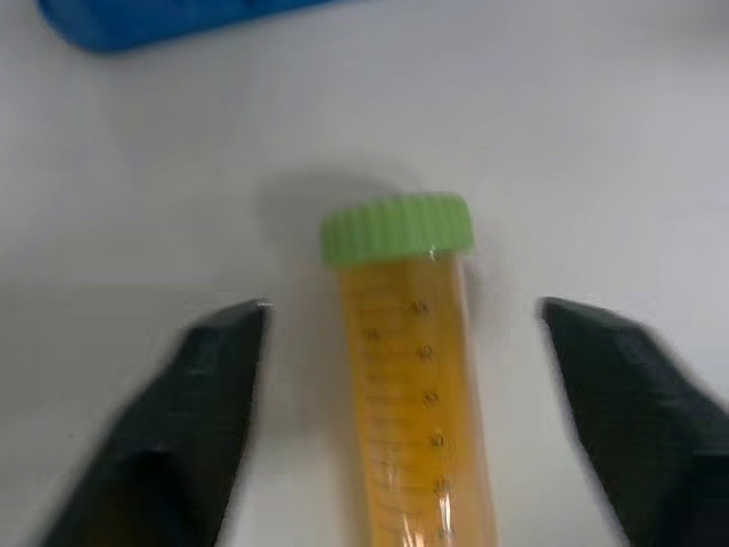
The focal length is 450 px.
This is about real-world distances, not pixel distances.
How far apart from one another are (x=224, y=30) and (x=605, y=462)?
13.6 centimetres

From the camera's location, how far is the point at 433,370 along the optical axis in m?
0.10

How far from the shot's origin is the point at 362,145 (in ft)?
0.41

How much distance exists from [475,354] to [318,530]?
0.198 ft

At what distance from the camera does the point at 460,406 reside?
103mm

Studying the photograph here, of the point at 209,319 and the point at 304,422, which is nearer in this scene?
the point at 209,319

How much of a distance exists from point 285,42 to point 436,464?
116 mm

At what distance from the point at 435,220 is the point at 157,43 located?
0.09m

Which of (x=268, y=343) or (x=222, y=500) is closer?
(x=222, y=500)

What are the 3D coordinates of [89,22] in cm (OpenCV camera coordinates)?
(-7.0, -6.5, 11.4)

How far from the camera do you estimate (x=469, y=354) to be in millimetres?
108

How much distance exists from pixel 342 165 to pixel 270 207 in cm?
2.3

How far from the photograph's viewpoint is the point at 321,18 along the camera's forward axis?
12.7cm

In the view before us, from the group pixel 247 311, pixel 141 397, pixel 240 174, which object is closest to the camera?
pixel 141 397

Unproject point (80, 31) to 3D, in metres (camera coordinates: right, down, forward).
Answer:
(-0.074, -0.063, 0.116)

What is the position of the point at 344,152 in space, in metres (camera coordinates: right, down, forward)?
(-0.006, -0.034, 0.123)

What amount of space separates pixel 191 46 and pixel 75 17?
0.03 metres

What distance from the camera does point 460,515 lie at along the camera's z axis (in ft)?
0.34

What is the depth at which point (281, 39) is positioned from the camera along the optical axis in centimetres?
12.5

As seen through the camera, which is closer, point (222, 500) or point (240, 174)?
point (222, 500)

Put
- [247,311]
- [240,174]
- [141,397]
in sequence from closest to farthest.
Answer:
[141,397] < [247,311] < [240,174]

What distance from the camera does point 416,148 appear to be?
12.5 cm

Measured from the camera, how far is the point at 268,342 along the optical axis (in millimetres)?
116
